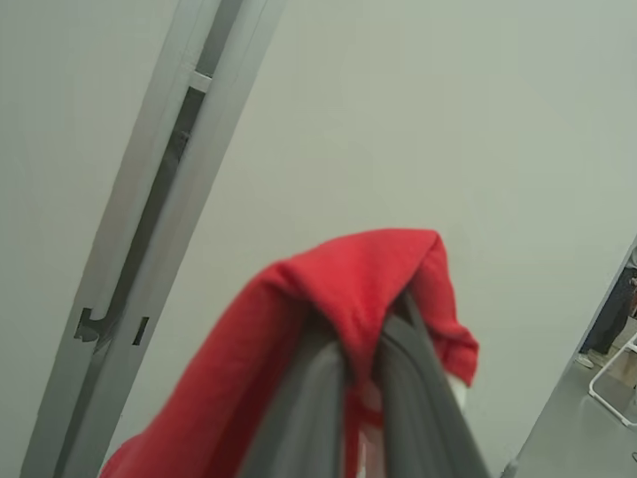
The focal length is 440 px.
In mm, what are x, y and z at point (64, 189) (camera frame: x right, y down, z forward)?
(-233, -46, 409)

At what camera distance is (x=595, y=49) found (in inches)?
26.16

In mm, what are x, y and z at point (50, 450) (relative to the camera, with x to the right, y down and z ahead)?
(-295, 234, 497)

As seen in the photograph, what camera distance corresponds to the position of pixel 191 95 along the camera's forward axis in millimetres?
429

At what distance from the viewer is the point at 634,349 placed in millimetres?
2680

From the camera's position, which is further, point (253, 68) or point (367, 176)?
point (367, 176)

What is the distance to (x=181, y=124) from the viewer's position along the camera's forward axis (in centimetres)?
43.7

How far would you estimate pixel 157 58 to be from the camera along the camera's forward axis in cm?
40.0

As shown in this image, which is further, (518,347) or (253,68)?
(518,347)

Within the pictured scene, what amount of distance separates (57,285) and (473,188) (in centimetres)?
54.9

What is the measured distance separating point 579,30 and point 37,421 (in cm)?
88.6

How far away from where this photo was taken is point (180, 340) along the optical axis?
1.709 feet

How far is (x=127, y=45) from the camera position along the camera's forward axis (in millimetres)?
385

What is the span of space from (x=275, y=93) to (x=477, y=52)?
0.965ft

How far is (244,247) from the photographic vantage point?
51.5 centimetres

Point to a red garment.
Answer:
(206, 437)

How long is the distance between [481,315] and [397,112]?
0.425 m

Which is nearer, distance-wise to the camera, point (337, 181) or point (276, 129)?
point (276, 129)
